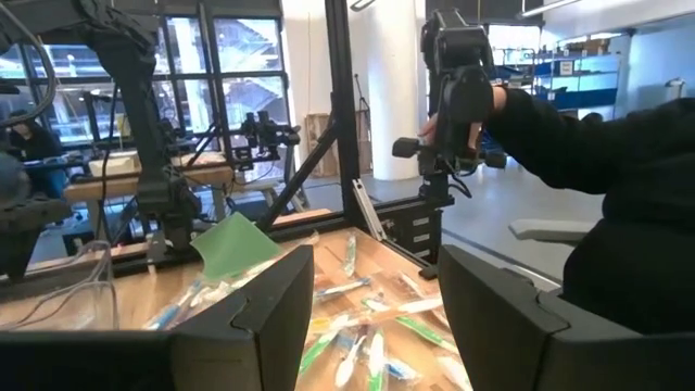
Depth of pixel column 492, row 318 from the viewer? 7.5 cm.
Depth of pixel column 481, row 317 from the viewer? 7.9 cm.
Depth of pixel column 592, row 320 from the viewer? 6.2 cm.
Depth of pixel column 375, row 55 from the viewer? 428.9 cm.
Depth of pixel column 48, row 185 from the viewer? 320.5 cm.
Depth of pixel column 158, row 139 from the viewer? 60.0 cm.
